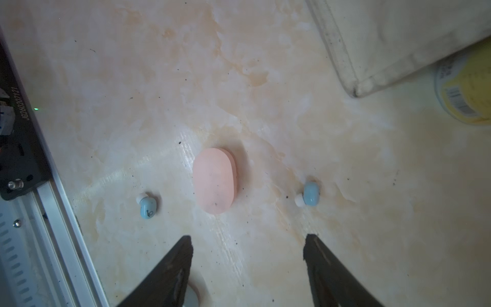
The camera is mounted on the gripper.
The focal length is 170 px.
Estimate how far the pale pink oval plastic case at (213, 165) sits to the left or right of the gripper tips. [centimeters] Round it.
3 cm to the left
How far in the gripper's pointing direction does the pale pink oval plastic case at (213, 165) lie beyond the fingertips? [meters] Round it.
0.08 m
